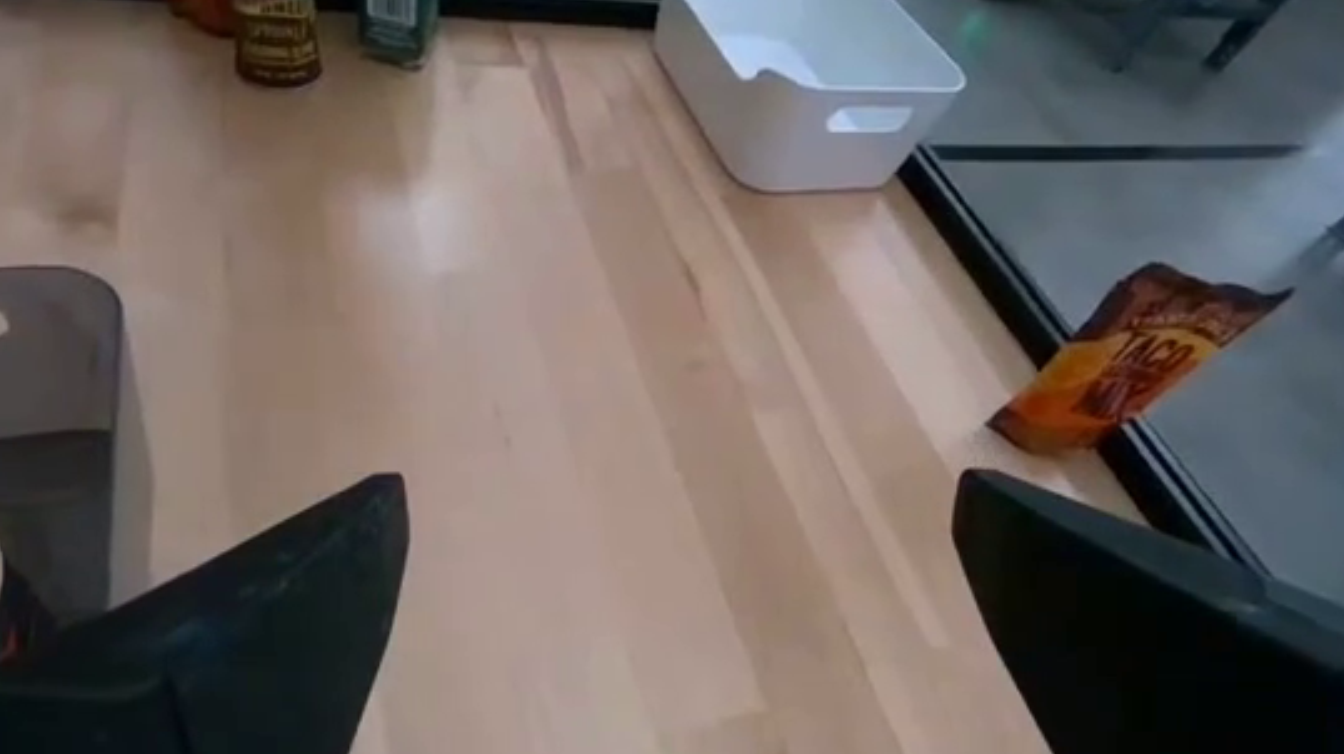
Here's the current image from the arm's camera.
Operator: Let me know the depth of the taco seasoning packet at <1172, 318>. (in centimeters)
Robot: I'd estimate 35.4 centimeters.
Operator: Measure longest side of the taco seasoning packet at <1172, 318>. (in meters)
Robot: That's around 0.115 meters.
